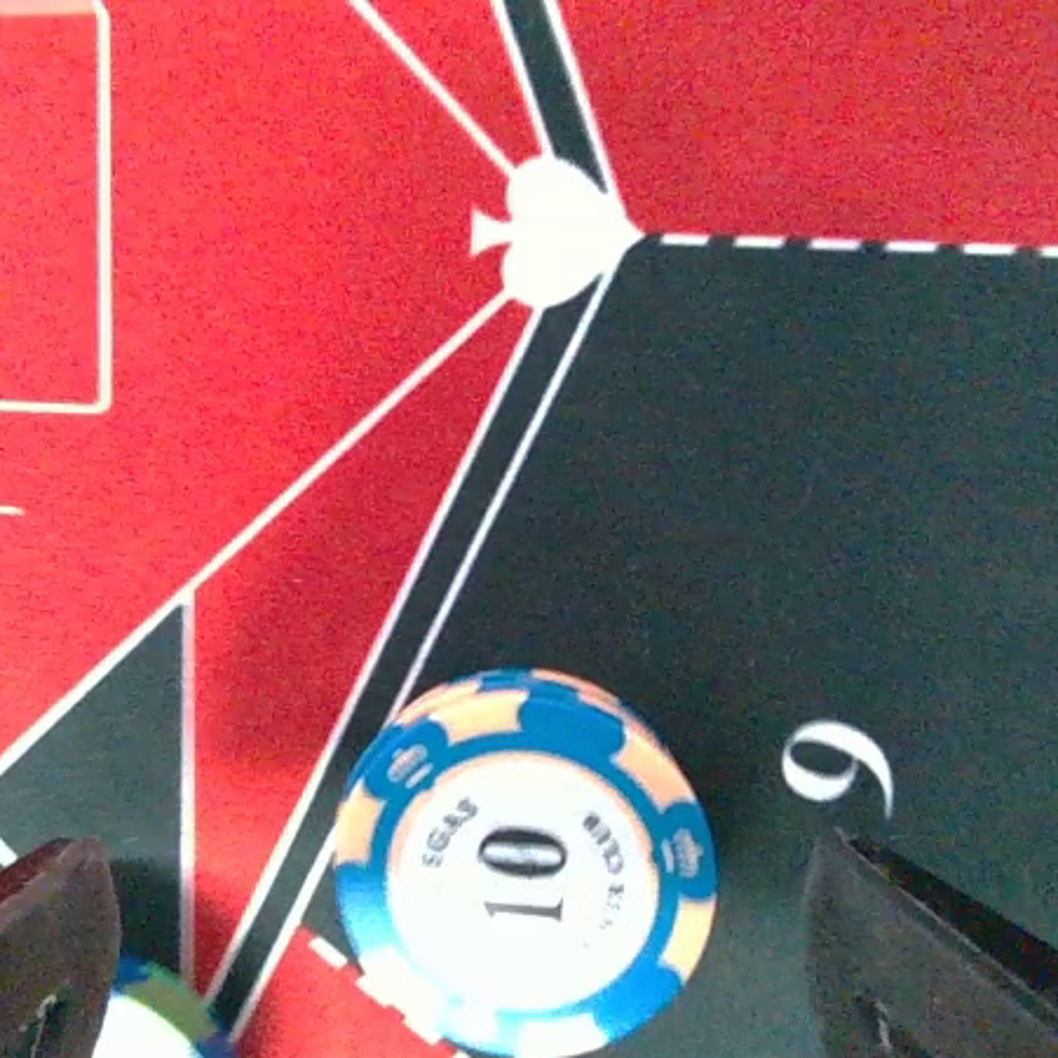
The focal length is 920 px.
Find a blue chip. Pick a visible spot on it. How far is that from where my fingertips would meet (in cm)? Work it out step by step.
Where the fingertips would meet: at (458, 893), depth ≈ 9.5 cm
Blue chip: at (529, 873), depth ≈ 9.5 cm
Forward = object depth - fingertip depth = 9.5 - 9.5 = 0.0 cm
Right of the fingertips ≈ 0.7 cm
Down from the fingertips ≈ -0.2 cm
Total distance = sqrt(forward^2 + right^2 + down^2) = sqrt(0.0^2 + 0.7^2 + (-0.2)^2) = 0.7 cm
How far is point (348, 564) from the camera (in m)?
0.11
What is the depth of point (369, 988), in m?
0.11
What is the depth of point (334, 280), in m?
0.10
